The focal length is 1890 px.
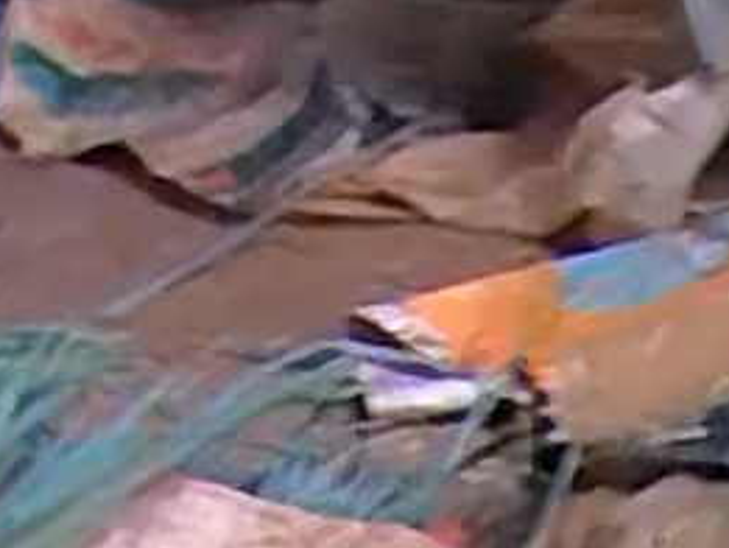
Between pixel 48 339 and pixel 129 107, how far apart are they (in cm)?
82.3

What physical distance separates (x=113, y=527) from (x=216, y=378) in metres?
0.307

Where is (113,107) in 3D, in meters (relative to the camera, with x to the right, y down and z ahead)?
(-0.262, -0.173, 1.969)

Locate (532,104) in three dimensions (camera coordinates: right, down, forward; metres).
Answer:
(0.213, -0.214, 2.420)

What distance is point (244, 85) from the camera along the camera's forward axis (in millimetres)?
1900

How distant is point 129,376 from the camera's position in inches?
50.44

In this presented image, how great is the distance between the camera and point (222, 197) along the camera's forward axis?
1.973 metres

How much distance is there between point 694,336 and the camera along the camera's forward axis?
1.044 metres

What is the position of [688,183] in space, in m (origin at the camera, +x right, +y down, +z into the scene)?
(0.317, -0.088, 1.859)

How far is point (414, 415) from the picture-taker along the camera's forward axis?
1.445 meters

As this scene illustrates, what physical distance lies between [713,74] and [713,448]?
106.5 centimetres

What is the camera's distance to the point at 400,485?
126.6 centimetres

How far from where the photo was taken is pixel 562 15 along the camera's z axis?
237.1 cm

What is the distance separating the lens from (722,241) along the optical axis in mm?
1577

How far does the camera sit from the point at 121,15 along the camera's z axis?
2245 millimetres

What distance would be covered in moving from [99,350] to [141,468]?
255 millimetres
